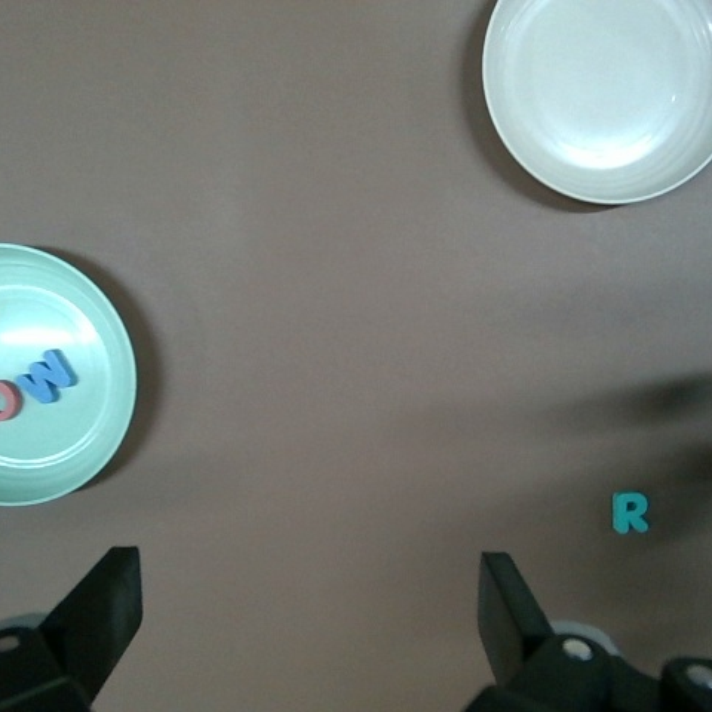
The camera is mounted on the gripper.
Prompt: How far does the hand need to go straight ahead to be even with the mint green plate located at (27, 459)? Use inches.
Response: about 11.3 in

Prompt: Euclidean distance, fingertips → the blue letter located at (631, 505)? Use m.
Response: about 0.400 m

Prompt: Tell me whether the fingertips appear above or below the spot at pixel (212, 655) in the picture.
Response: above

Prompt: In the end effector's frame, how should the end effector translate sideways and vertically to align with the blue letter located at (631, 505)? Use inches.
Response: right: 9.7 in / down: 3.3 in

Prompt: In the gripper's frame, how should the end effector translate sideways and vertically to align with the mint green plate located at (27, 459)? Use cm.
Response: left: 24.5 cm / down: 4.0 cm

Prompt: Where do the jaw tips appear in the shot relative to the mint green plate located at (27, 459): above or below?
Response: below

